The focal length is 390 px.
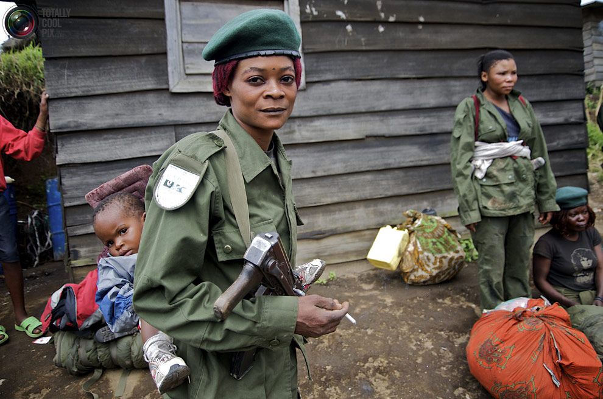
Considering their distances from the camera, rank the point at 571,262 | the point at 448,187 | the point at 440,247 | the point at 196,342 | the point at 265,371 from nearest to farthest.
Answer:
the point at 196,342, the point at 265,371, the point at 571,262, the point at 440,247, the point at 448,187

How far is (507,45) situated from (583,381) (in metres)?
3.93

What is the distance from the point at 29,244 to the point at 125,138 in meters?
3.41

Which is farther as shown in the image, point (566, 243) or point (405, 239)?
point (405, 239)

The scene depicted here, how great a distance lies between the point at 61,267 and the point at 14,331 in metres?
2.16

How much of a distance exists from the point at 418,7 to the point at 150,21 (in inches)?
113

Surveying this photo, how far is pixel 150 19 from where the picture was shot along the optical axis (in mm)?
3539

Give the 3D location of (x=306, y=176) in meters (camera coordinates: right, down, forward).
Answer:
(0.05, -0.24, 4.21)

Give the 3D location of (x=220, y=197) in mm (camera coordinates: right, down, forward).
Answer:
(-225, -7, 1080)

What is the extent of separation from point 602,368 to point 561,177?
11.5ft

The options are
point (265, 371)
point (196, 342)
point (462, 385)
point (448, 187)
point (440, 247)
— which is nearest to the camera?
point (196, 342)

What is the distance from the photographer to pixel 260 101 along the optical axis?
4.04 feet

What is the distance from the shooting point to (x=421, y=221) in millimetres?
4156

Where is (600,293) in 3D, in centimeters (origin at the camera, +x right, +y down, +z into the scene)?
(239, 75, 310)

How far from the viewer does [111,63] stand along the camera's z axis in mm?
3510

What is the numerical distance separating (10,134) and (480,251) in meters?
4.17

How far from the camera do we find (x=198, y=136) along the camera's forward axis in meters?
1.17

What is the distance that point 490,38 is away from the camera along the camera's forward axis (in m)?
4.67

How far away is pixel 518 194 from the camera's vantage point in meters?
3.11

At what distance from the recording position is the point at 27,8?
3.42 m

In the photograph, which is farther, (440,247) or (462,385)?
(440,247)

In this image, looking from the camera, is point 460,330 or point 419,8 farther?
point 419,8

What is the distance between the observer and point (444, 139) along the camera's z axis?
466cm
